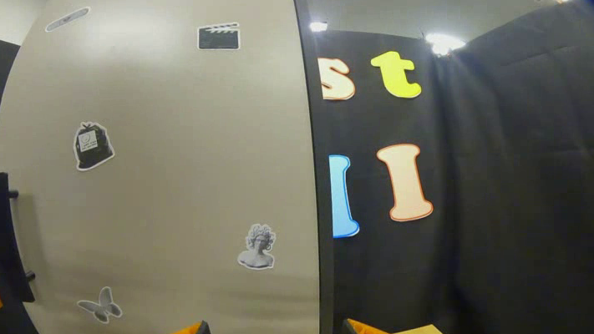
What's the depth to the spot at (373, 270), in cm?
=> about 79.9 centimeters
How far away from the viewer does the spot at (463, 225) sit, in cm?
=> about 81.7 centimeters
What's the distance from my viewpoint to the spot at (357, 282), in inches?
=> about 31.0 inches
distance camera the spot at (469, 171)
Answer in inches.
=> about 33.6 inches
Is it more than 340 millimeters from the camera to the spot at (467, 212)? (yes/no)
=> yes
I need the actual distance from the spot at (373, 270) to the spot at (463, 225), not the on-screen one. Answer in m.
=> about 0.385 meters
